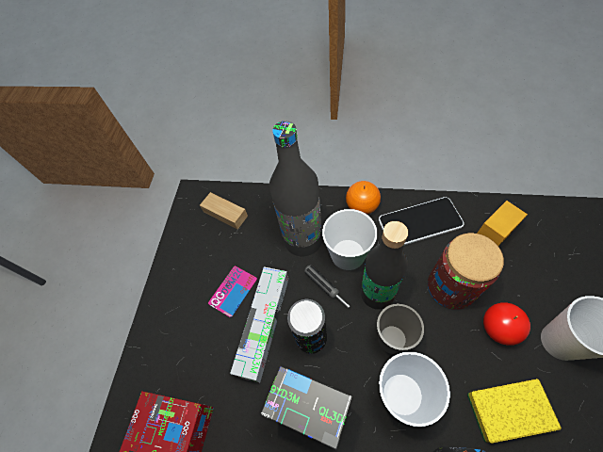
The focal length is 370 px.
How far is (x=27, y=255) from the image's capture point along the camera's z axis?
63.93 inches

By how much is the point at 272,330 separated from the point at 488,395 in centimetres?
34.4

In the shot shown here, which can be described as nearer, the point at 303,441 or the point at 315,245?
the point at 303,441

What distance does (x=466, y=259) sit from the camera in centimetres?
53.3

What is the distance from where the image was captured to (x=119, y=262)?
1.569 meters

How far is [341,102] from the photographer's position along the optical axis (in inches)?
76.16

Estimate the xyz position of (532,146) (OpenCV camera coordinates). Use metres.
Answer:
(1.068, -0.368, 1.690)

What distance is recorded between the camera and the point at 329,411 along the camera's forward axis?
0.436 m

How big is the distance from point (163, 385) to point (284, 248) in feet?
1.035

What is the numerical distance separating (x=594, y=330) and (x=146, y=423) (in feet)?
2.227

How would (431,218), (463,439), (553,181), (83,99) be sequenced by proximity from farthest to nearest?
(553,181) → (83,99) → (431,218) → (463,439)

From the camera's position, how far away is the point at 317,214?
1.984 ft

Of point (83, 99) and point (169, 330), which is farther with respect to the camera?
point (83, 99)

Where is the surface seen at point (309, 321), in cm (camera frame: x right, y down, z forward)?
(1.1, 13.3, 50.8)

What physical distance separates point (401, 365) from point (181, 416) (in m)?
0.329

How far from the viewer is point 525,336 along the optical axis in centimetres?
55.8

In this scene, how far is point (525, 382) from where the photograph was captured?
0.545m
